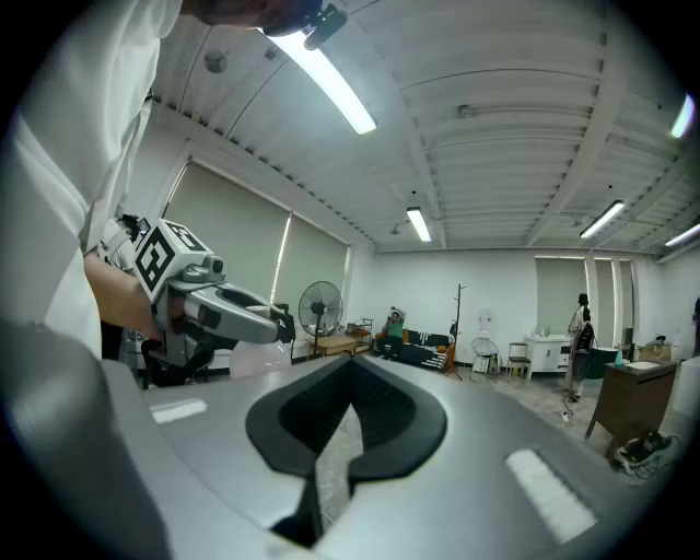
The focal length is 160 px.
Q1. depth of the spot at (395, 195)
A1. 243.7 centimeters

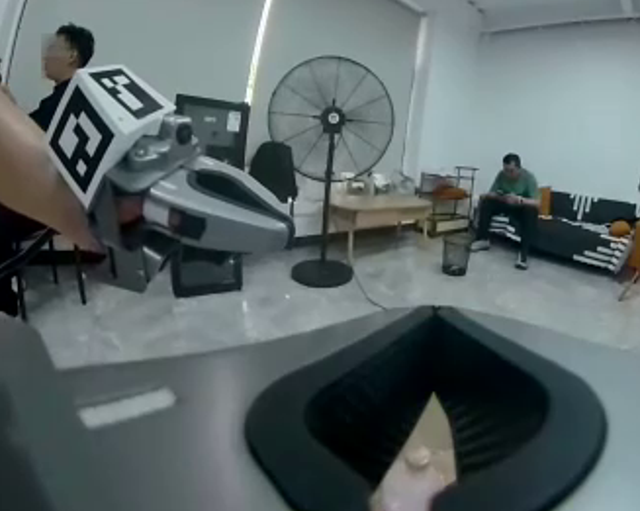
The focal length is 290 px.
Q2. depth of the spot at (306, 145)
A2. 181.6 centimeters

